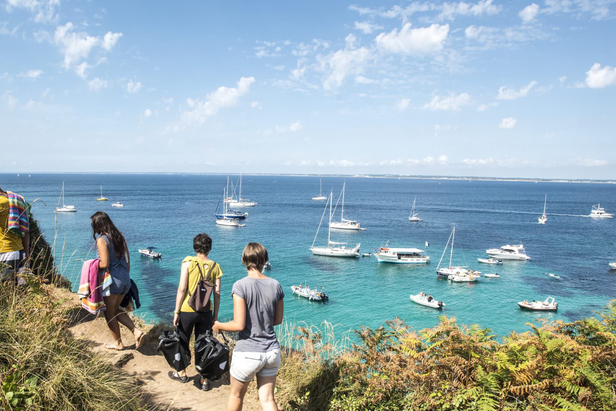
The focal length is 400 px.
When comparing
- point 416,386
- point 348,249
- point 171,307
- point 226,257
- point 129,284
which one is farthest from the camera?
point 348,249

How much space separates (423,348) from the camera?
178 inches

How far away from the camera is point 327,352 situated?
18.3ft

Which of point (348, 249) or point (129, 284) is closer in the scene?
point (129, 284)

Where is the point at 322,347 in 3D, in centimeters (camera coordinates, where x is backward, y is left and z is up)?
(-552, -19, -200)

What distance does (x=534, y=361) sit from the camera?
3910 mm

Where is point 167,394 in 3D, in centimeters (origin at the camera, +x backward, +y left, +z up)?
(-473, 176, -237)

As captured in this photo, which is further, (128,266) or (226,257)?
(226,257)

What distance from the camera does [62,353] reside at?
3.04 m

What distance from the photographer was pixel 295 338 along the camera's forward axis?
680cm

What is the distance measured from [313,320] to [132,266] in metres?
18.8

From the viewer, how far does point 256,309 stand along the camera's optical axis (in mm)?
3754

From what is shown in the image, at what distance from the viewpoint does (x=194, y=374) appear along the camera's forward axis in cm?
534

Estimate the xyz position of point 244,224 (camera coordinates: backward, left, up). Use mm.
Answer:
(-68572, 11051, -3417)

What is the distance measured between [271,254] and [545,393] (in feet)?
141

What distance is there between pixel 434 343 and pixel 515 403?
927 millimetres

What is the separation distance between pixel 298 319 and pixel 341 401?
22.4 metres

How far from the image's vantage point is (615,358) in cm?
407

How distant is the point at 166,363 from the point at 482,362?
413 cm

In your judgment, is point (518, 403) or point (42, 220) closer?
point (518, 403)

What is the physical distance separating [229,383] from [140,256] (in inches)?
1450

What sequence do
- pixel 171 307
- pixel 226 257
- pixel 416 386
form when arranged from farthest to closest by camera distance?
pixel 226 257 > pixel 171 307 > pixel 416 386

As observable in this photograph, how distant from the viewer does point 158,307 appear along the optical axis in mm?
24920
